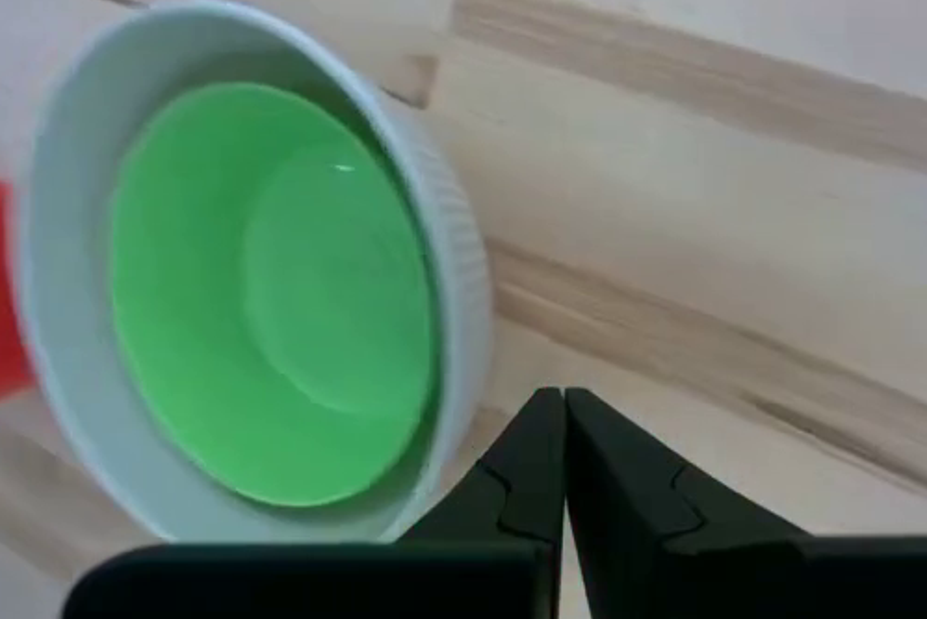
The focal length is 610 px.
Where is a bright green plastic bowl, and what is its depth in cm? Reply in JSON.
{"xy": [277, 322], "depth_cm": 19.7}
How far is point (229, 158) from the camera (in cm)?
17.5
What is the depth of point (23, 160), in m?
0.274
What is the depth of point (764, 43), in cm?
16.1
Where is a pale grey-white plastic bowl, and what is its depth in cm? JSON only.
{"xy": [194, 41], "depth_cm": 14.8}
